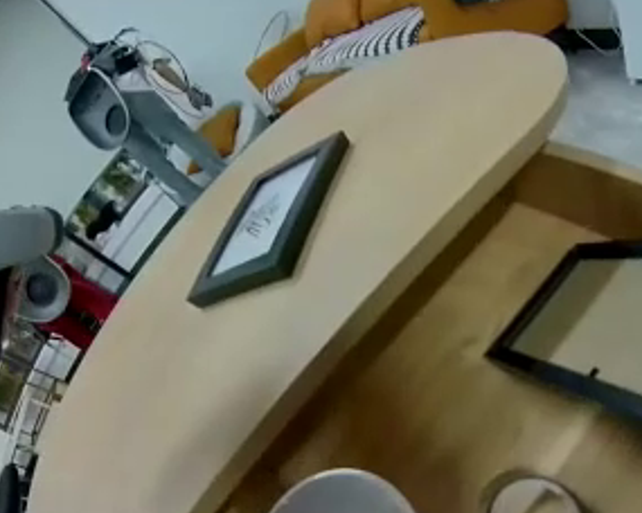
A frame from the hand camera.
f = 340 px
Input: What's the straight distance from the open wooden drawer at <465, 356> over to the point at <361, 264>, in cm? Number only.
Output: 10.9
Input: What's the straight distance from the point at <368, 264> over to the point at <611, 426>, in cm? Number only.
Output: 16.6
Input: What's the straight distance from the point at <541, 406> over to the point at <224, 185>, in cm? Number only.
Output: 47.7
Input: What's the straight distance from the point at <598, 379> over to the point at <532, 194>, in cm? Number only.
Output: 18.3
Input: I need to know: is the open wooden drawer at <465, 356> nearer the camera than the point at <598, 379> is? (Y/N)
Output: N
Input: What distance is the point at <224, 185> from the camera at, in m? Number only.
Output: 0.511
